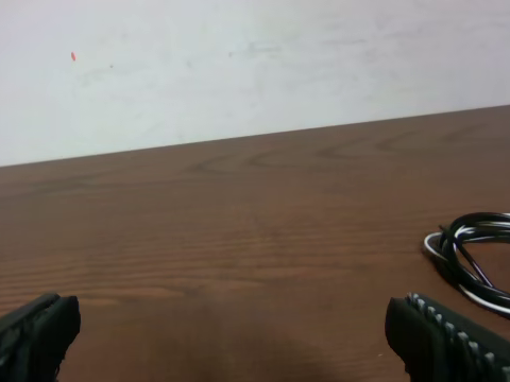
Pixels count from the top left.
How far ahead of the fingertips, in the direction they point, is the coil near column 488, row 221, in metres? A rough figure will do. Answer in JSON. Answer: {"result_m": 0.22}
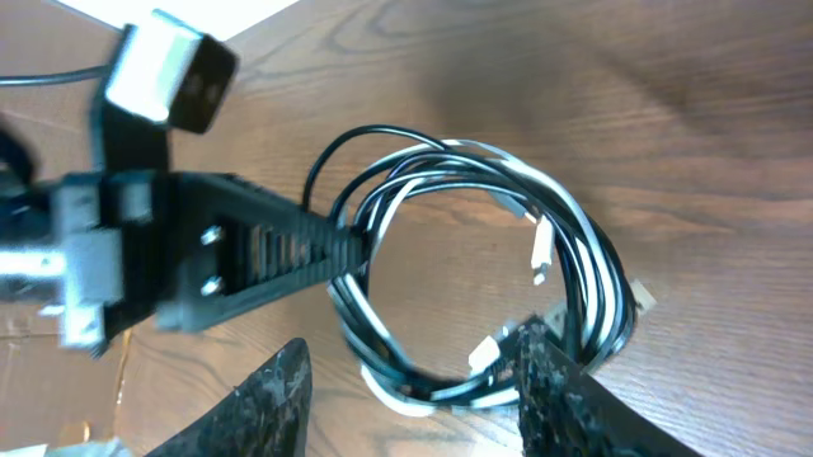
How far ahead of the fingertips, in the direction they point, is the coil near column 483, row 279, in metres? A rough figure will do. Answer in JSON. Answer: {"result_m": 0.23}
